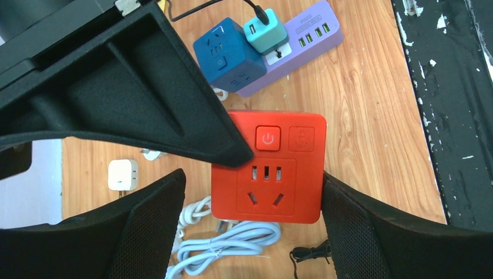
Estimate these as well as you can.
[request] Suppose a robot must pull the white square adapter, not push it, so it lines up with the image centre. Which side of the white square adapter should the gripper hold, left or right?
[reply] right
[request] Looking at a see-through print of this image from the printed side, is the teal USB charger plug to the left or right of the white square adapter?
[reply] right
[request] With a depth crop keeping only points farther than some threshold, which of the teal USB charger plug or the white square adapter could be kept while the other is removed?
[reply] the white square adapter
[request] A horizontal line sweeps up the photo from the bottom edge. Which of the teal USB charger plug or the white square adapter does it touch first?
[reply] the white square adapter
